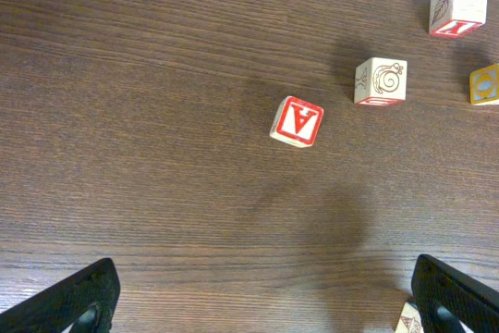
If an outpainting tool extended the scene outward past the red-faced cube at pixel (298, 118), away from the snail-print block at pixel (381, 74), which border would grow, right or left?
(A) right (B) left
B
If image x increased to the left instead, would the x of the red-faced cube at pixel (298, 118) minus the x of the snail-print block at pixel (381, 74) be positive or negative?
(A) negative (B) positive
B
